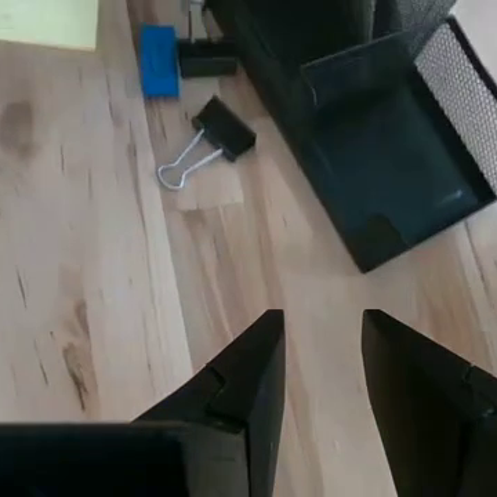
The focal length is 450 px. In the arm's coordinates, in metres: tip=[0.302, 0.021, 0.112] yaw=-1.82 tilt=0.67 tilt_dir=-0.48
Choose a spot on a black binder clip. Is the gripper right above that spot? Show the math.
Black binder clip: pixel (218, 124)
Spot straight below the gripper: (262, 356)
Error right in the image ≈ -0.029 m
Error up in the image ≈ 0.122 m
Image right, in the arm's axes = (cos(yaw), sin(yaw)) = (cos(-1.82), sin(-1.82)) = (-0.247, -0.969)
Image up, in the arm's axes = (-sin(yaw), cos(yaw)) = (0.969, -0.247)
Move = error right × image right + error up × image up = -0.029 × (-0.247, -0.969) + 0.122 × (0.969, -0.247) = (0.125, -0.002) m
New position = tip + move = (0.302, 0.021) + (0.125, -0.002) = (0.427, 0.019) m
Distance to move = √(0.125² + (-0.002)²) = 0.125 m
Lined up (within 0.02 m)? 0.125 ≥ 0.02, so no
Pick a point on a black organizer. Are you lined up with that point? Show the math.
Black organizer: pixel (414, 147)
Spot straight below the gripper: (262, 356)
Error right in the image ≈ 0.092 m
Error up in the image ≈ 0.128 m
Image right, in the arm's axes = (cos(yaw), sin(yaw)) = (cos(-1.82), sin(-1.82)) = (-0.247, -0.969)
Image up, in the arm's axes = (-sin(yaw), cos(yaw)) = (0.969, -0.247)
Move = error right × image right + error up × image up = 0.092 × (-0.247, -0.969) + 0.128 × (0.969, -0.247) = (0.101, -0.121) m
New position = tip + move = (0.302, 0.021) + (0.101, -0.121) = (0.403, -0.100) m
Distance to move = √(0.101² + (-0.121)²) = 0.158 m
Lined up (within 0.02 m)? 0.158 ≥ 0.02, so no
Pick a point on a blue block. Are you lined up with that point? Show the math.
Blue block: pixel (160, 78)
Spot straight below the gripper: (262, 356)
Error right in the image ≈ -0.062 m
Error up in the image ≈ 0.148 m
Image right, in the arm's axes = (cos(yaw), sin(yaw)) = (cos(-1.82), sin(-1.82)) = (-0.247, -0.969)
Image up, in the arm's axes = (-sin(yaw), cos(yaw)) = (0.969, -0.247)
Move = error right × image right + error up × image up = -0.062 × (-0.247, -0.969) + 0.148 × (0.969, -0.247) = (0.159, 0.024) m
New position = tip + move = (0.302, 0.021) + (0.159, 0.024) = (0.461, 0.045) m
Distance to move = √(0.159² + 0.024²) = 0.161 m
Lined up (within 0.02 m)? 0.161 ≥ 0.02, so no
